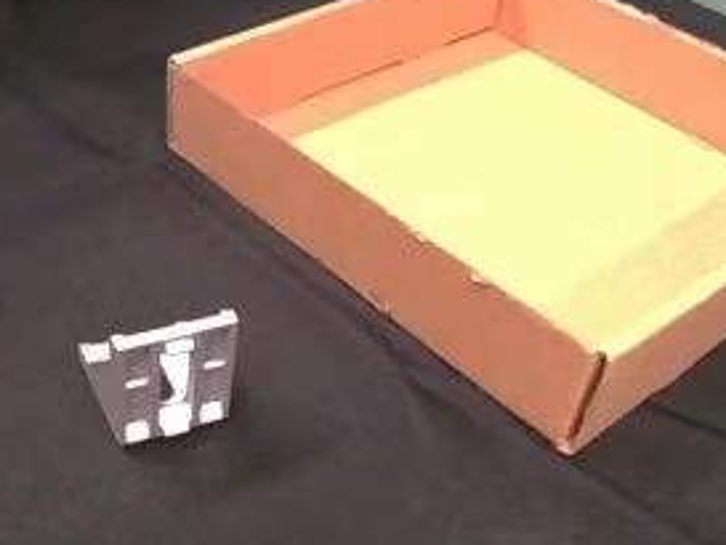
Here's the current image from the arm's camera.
Are the camera and point (480, 160) separated by more than 70 centimeters?
No.

From this vantage point, how far off is point (160, 530) in cm? A rough figure will do.
27 centimeters.

Let me check the distance from point (272, 253) to point (642, 535). (in cm) A rough figure will do.
15 centimeters.

how far is point (160, 530) from point (480, 160) in real life
(in cm) A rough figure will do.
22 centimeters.

Could you estimate how far point (642, 535) is from the camera in cm? A rough figure will do.
30 centimeters.

Tell me the distance from the viewpoint to point (102, 171). (in cm) A rough figure will do.
39 centimeters.

Straight-line distance, point (251, 312) to point (533, 373) in cm? A rough figure will do.
9 centimeters.

